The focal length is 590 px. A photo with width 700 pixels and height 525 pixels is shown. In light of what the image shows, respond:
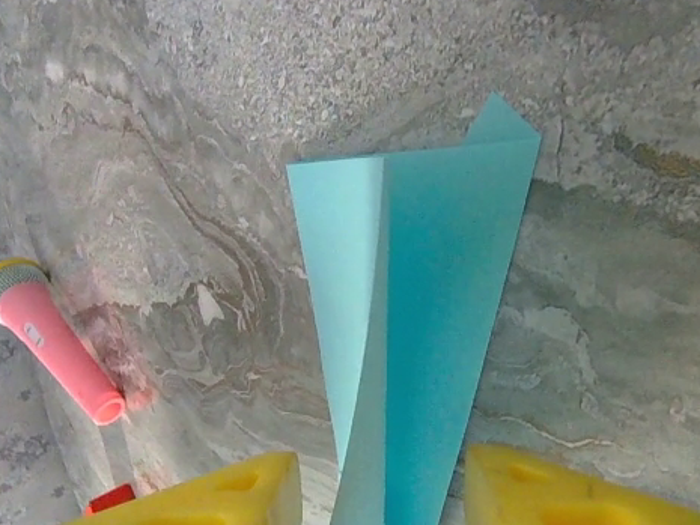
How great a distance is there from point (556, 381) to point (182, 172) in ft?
0.554

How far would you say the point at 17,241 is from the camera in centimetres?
54.0

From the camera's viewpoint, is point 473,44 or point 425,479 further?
point 425,479

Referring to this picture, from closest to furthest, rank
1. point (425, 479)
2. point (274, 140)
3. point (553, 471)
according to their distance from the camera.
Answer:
point (553, 471) → point (425, 479) → point (274, 140)

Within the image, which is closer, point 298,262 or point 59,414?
point 298,262

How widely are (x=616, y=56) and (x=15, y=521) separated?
0.755m

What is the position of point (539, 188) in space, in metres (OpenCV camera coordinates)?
(0.037, -0.014, 0.113)

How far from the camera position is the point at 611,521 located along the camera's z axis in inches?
2.74

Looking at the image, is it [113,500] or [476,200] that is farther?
[113,500]

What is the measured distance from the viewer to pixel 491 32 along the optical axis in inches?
4.42

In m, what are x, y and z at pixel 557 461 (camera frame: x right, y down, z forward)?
(0.046, 0.044, 0.127)

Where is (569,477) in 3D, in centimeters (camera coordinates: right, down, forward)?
(2.9, 2.9, 7.7)

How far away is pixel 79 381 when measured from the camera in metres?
0.394

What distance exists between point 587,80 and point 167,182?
7.51 inches

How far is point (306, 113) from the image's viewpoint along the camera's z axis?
0.164 m

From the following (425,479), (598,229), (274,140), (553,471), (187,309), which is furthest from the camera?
(187,309)

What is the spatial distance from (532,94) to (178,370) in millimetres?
243

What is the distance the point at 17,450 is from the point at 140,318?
46.5cm

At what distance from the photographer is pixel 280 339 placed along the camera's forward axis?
21.0 cm

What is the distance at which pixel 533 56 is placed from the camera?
10.7cm

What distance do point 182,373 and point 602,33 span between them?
255 mm

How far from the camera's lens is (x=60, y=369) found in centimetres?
40.2

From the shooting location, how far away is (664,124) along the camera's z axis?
92mm
